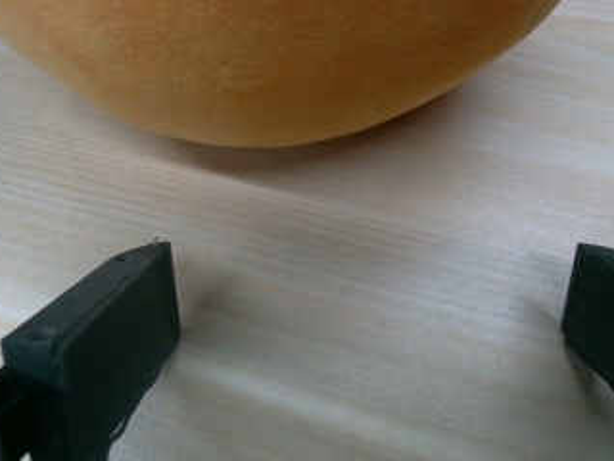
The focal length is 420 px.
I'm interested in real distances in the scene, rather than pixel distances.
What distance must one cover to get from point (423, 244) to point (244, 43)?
2.61 inches

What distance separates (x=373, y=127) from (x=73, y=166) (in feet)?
0.30

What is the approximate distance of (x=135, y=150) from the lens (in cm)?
12.9

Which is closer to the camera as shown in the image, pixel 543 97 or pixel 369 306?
pixel 369 306

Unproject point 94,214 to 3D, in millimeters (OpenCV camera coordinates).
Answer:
(-59, -5, 120)

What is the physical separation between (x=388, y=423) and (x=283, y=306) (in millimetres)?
36

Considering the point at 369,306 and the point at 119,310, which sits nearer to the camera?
the point at 119,310

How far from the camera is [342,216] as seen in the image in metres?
0.11

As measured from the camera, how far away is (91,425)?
2.38 inches

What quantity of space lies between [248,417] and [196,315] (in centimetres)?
2.7

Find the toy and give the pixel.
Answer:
[261, 58]

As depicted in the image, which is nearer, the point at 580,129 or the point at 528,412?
the point at 528,412

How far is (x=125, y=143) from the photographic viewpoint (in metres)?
0.13

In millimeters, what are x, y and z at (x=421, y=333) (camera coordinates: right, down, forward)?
(27, 25, 98)

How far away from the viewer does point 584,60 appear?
13.6 cm

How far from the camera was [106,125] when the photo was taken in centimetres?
13.4

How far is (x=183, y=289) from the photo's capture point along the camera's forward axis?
0.354ft

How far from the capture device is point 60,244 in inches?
4.56
